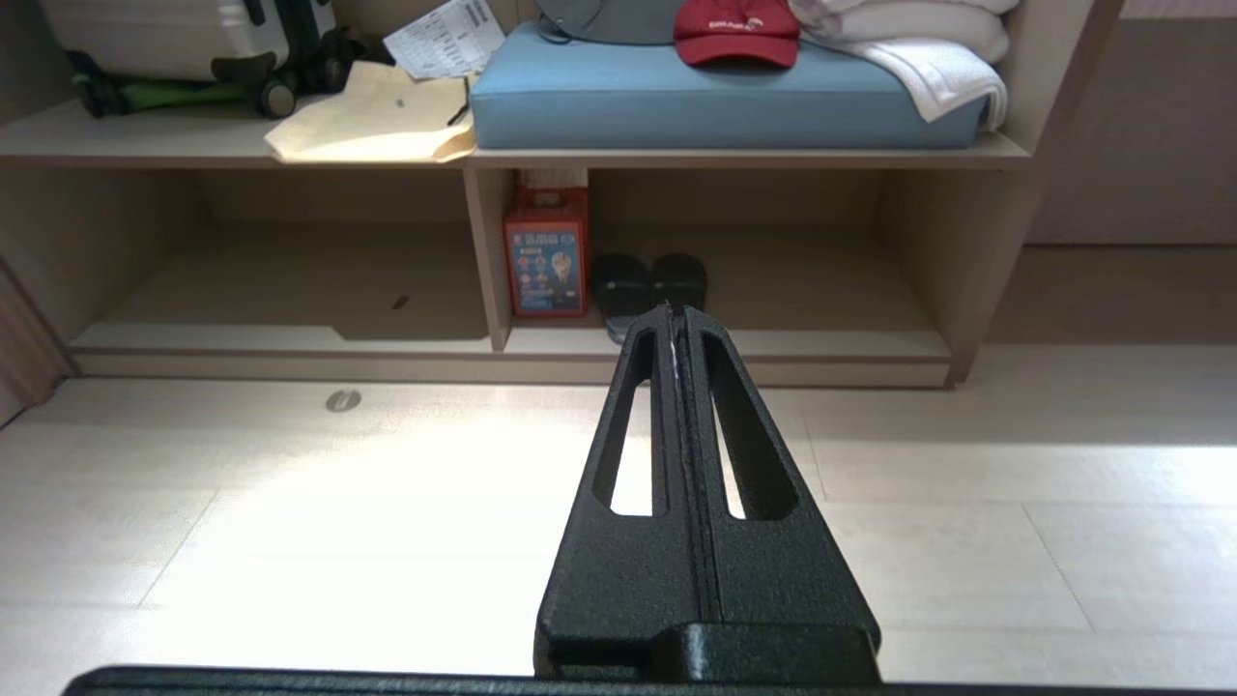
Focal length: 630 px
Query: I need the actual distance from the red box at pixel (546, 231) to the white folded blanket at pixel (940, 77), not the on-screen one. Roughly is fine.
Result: Roughly 63 cm in a straight line.
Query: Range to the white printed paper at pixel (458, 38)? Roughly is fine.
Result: About 121 cm.
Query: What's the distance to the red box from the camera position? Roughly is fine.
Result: Approximately 108 cm.
